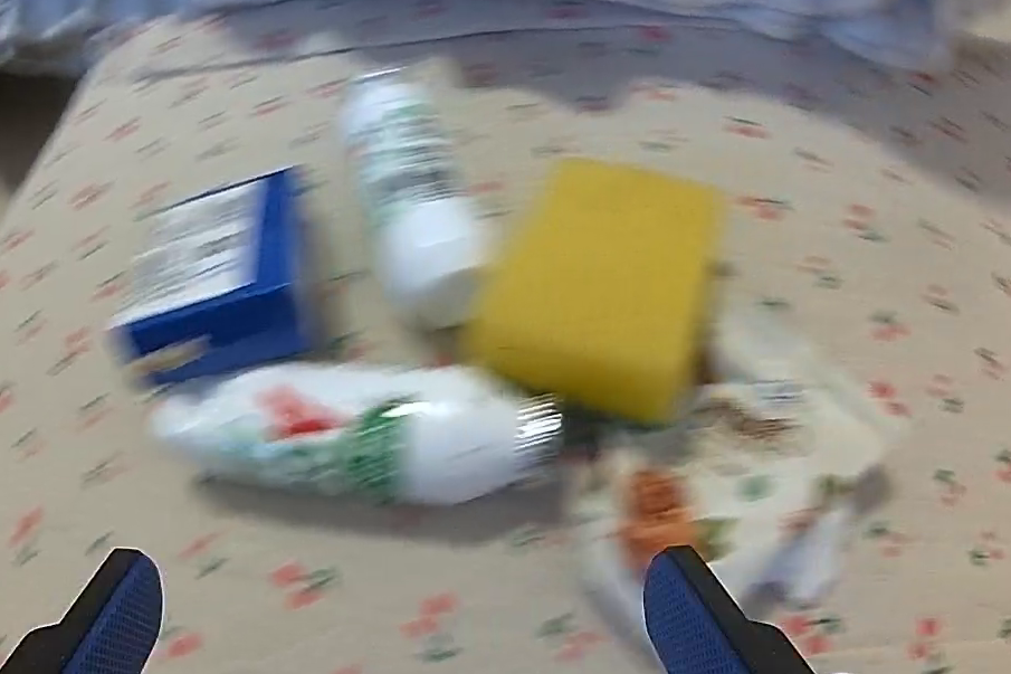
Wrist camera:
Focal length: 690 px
**Question:** Which half of a non-mirrored copy of this photo contains the blue box at (217, 298), left or right?
**Answer:** left

**Question:** Which is nearer the left edge of the frame, the yellow sponge or the white bottle at (428, 234)?
**Answer:** the white bottle

**Question:** If the yellow sponge were pulled directly toward the white bottle at (428, 234), would it move to the right or left in the image?
**Answer:** left

**Question:** Would the blue box at (217, 298) survive a crop that discards the right half of the image?
**Answer:** yes

